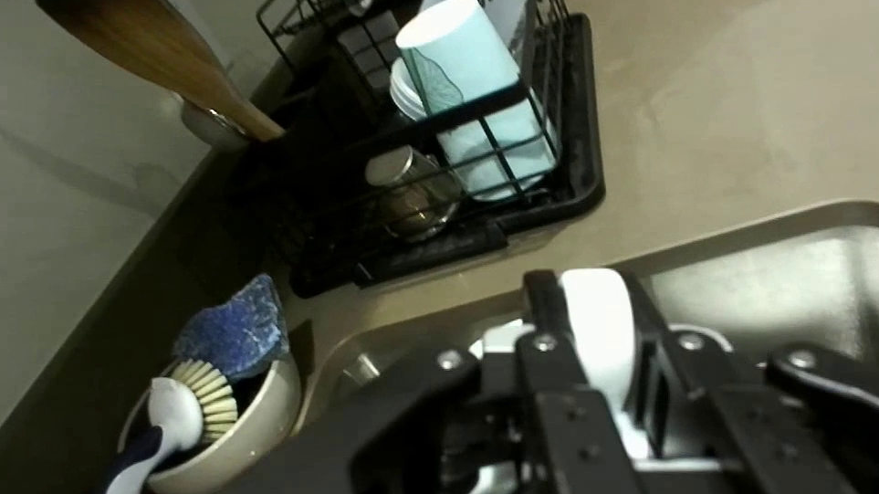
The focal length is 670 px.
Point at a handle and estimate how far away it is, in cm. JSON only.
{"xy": [604, 336], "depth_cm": 14.3}
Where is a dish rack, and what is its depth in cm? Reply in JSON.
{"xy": [591, 154], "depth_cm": 54.1}
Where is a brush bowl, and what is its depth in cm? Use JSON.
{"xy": [240, 436], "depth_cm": 42.9}
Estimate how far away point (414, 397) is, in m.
0.109
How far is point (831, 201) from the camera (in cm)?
39.7
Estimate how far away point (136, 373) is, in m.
0.520
